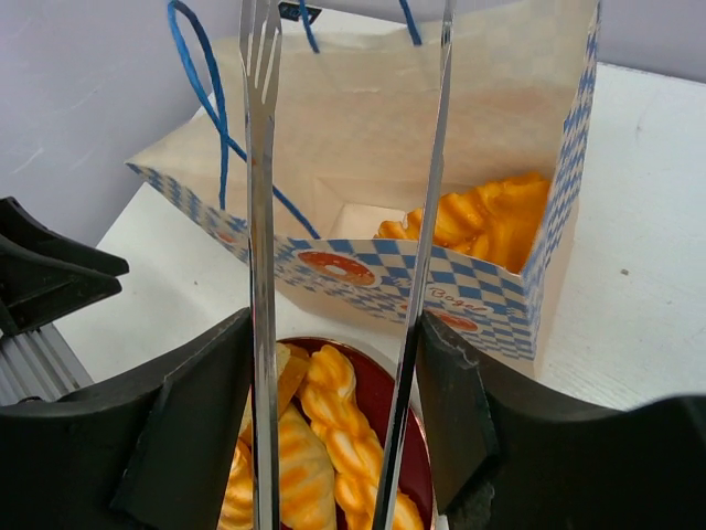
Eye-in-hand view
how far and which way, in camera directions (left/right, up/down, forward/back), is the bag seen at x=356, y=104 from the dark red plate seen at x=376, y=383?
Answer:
2.2 centimetres left; 24.8 centimetres up; 13.1 centimetres back
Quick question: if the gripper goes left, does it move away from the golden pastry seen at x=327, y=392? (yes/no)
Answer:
no
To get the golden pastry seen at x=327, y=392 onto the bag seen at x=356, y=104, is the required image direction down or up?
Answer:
up
